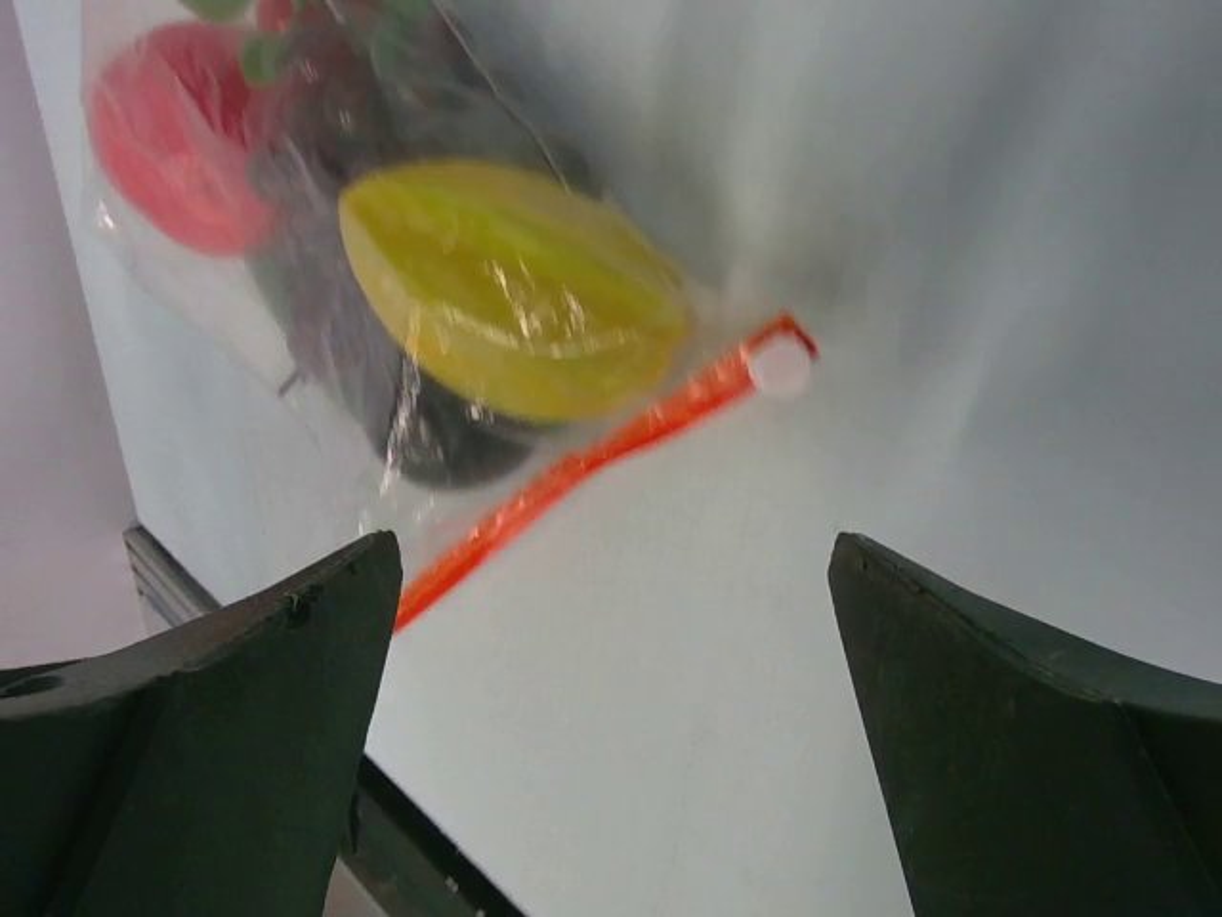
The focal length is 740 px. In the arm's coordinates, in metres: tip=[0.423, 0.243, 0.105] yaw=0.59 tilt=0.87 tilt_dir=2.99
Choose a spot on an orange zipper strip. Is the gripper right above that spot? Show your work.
Orange zipper strip: at (722, 381)
Spot straight below the gripper: (813, 434)
Error right in the picture ≈ -0.027 m
Error up in the picture ≈ 0.013 m
Picture right, in the arm's axes = (cos(yaw), sin(yaw)) = (cos(0.59), sin(0.59)) = (0.831, 0.556)
Picture up, in the arm's axes = (-sin(yaw), cos(yaw)) = (-0.556, 0.831)
Move = error right × picture right + error up × picture up = -0.027 × (0.831, 0.556) + 0.013 × (-0.556, 0.831) = (-0.030, -0.004) m
New position = tip + move = (0.423, 0.243) + (-0.030, -0.004) = (0.393, 0.239) m
Distance to move = √((-0.030)² + (-0.004)²) = 0.030 m
Lined up (within 0.02 m)? 0.030 ≥ 0.02, so no
